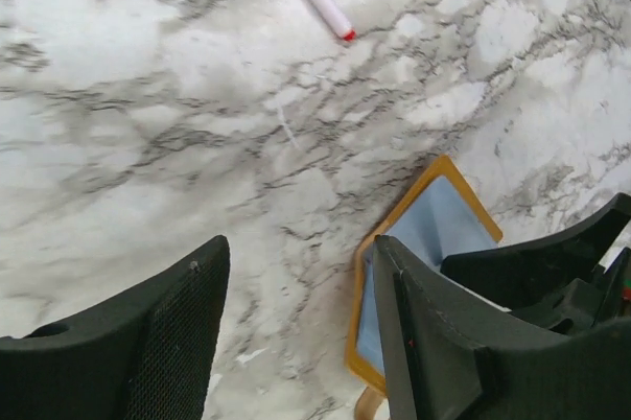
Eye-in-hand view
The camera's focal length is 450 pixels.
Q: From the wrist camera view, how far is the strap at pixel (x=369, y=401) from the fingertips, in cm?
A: 22.1 centimeters.
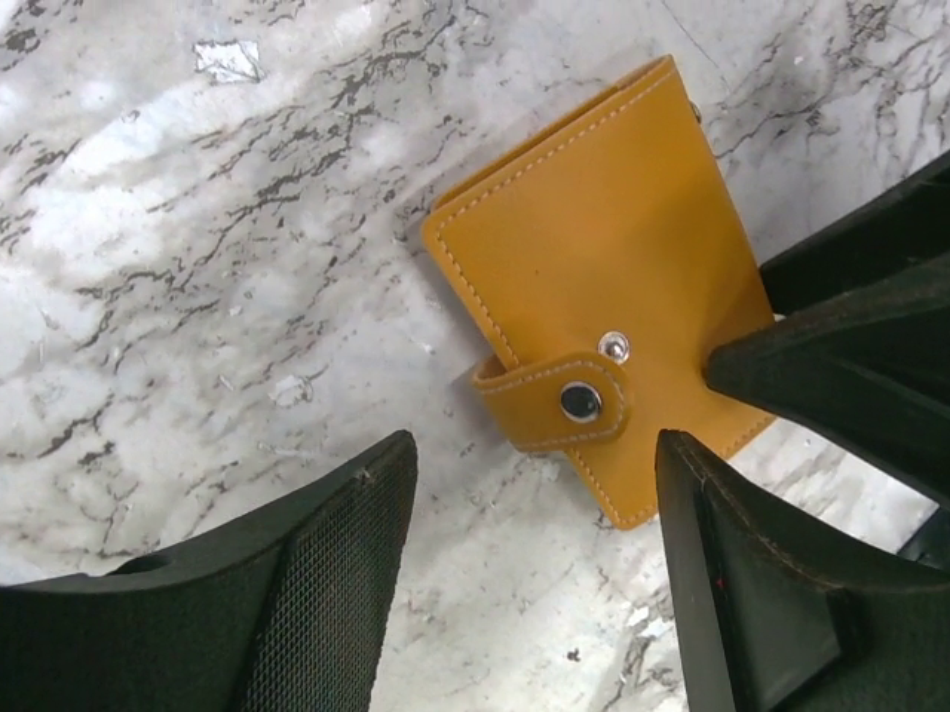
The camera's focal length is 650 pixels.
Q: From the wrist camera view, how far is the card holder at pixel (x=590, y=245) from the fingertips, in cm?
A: 4.9 centimeters.
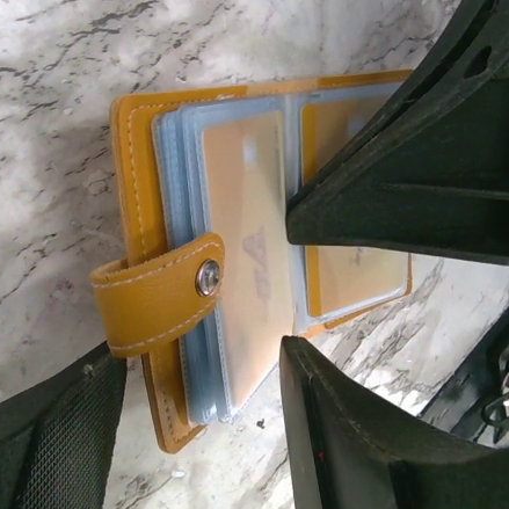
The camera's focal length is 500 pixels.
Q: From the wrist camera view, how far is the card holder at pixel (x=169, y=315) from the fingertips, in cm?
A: 2.9 centimeters.
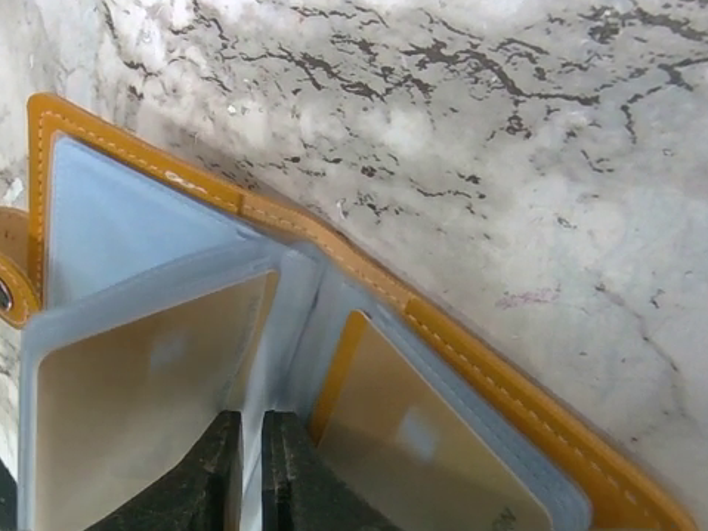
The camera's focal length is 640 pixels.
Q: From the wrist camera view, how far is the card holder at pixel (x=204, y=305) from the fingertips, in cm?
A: 3.6 centimeters.
